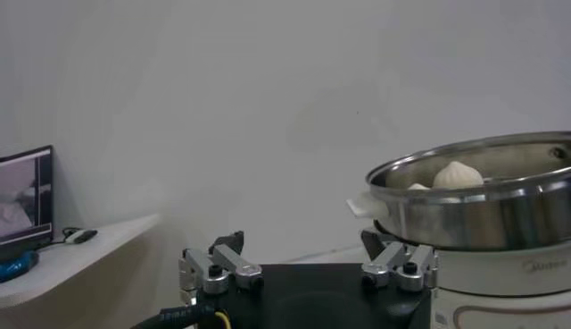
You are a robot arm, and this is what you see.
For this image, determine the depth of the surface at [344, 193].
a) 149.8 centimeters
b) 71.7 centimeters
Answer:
b
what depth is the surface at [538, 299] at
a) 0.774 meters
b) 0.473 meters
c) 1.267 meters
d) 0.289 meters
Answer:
d
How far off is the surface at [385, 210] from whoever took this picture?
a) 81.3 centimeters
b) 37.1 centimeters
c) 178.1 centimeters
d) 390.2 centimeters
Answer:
b
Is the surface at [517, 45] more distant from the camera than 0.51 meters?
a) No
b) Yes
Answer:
b
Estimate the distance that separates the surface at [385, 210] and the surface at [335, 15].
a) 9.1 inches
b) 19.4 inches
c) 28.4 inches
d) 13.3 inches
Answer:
b
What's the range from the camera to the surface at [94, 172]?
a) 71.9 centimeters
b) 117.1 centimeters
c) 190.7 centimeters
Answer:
a
